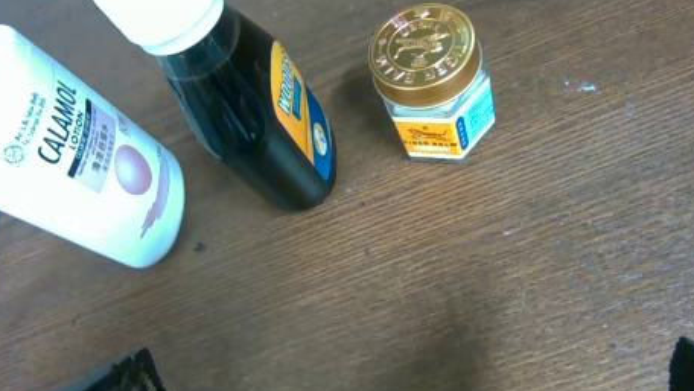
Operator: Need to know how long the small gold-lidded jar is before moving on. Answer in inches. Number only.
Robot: 2.3
